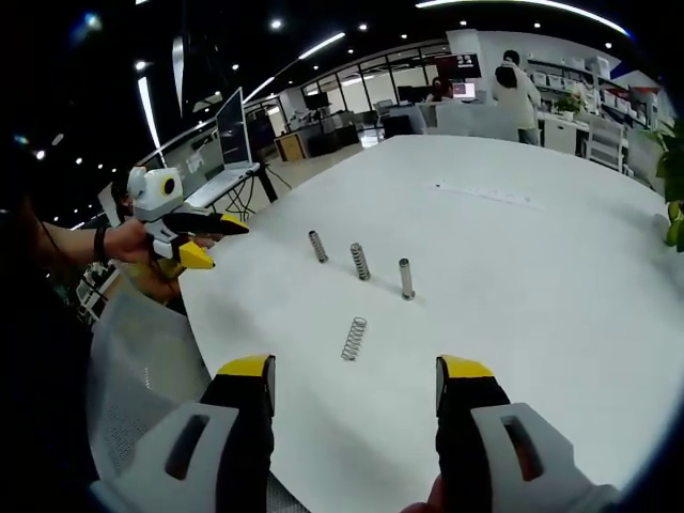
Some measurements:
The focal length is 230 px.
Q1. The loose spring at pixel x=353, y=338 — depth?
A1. 10.1 inches

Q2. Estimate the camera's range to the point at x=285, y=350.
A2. 10.4 inches

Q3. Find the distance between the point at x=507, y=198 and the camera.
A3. 15.3 inches

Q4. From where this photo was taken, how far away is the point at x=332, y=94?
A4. 190.8 inches

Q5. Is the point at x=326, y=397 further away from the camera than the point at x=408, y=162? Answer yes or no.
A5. no

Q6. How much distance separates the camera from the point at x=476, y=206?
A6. 15.5 inches

